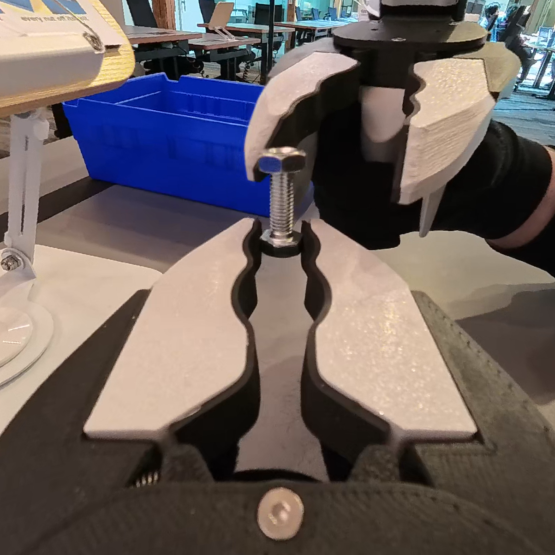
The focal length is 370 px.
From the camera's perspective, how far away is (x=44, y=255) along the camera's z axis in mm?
331

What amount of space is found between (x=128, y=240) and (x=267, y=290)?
15.5cm

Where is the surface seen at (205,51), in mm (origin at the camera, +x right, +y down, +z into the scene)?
(-597, -1855, 2949)

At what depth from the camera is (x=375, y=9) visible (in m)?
1.586

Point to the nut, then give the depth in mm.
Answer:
[279,238], 121 mm

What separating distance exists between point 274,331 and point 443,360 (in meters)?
0.208

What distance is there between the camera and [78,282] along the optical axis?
305mm

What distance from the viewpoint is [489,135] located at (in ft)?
0.715

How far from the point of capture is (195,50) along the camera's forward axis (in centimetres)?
284.7

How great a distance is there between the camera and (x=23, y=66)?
0.559 feet

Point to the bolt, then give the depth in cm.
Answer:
[282,191], 11.3 cm

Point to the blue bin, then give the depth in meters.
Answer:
[166,142], 0.396 meters

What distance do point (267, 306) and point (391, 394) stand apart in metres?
0.232

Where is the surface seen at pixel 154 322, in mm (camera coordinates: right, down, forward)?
(-28, 10, 85)

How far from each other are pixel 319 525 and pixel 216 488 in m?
0.014

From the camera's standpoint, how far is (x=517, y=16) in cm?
282.3

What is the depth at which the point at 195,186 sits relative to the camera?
0.424 meters
